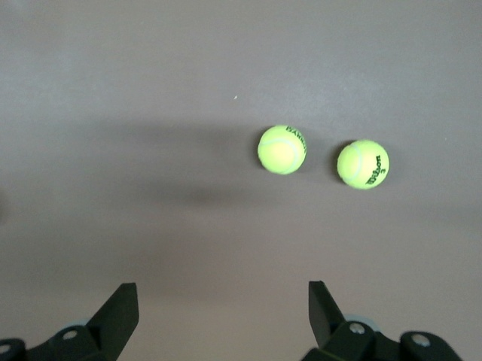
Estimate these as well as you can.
- Could you tell me the width of the fuzzy yellow-green tennis ball at pixel x=282, y=148?
Options: 0.065 meters | 0.041 meters
- 0.065 meters
